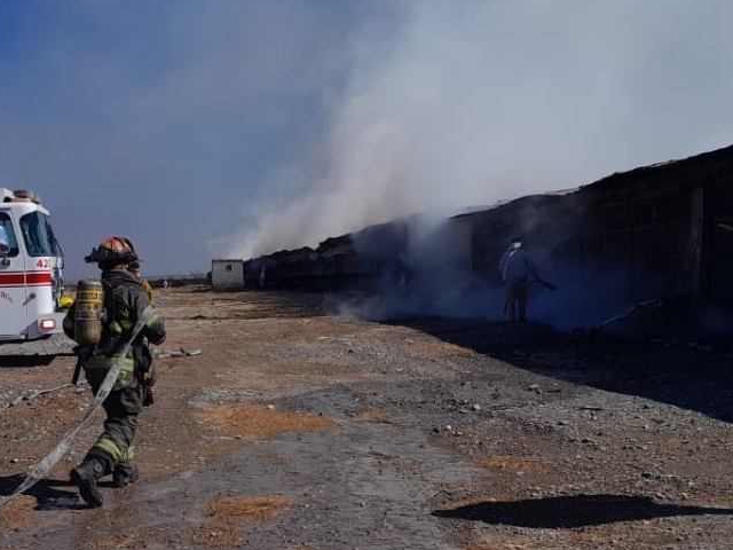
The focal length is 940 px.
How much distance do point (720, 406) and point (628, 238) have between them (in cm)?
921

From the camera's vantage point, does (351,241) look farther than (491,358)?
Yes

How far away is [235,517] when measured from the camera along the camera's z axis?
543 cm

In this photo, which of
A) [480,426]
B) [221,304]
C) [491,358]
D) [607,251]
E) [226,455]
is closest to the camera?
[226,455]

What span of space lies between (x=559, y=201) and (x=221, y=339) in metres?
7.90

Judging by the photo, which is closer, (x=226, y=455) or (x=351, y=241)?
(x=226, y=455)

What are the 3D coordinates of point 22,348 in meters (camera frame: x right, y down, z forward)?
(-6.21, 1.33, 16.33)

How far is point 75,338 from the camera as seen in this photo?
597 centimetres

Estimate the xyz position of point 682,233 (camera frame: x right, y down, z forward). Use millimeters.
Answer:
(4849, -636, 15329)

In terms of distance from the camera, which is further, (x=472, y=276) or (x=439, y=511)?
(x=472, y=276)

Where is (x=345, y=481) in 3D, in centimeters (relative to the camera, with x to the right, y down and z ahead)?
(-15, 142, 642)

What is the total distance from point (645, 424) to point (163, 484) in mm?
4402

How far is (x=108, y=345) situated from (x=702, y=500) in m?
3.79

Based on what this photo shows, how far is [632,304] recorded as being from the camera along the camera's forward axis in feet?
58.6

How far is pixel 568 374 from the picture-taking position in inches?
477

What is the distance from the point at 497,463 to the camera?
7069 mm

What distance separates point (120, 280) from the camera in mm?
6206

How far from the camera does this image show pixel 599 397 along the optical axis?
10.2m

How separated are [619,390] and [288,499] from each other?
228 inches

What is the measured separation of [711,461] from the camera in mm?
7023

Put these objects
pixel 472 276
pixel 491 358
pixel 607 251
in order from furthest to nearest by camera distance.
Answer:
pixel 472 276 > pixel 607 251 > pixel 491 358

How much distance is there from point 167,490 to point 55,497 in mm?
742

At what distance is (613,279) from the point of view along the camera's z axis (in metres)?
18.8
